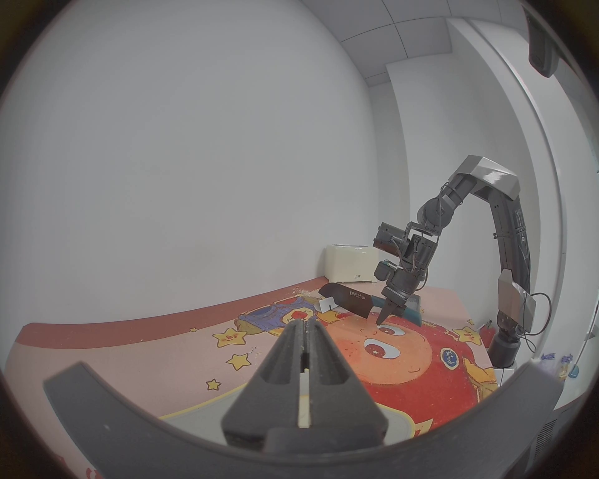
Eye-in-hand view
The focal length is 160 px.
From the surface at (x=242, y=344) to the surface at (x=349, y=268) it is 52.4 centimeters.
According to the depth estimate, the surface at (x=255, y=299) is 46.5 centimeters from the camera.
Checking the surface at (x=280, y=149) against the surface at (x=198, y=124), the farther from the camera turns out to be the surface at (x=280, y=149).
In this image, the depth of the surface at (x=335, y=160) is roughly 81.3 centimeters.
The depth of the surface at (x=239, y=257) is 45.2 centimeters.
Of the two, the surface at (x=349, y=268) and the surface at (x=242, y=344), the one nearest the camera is the surface at (x=242, y=344).
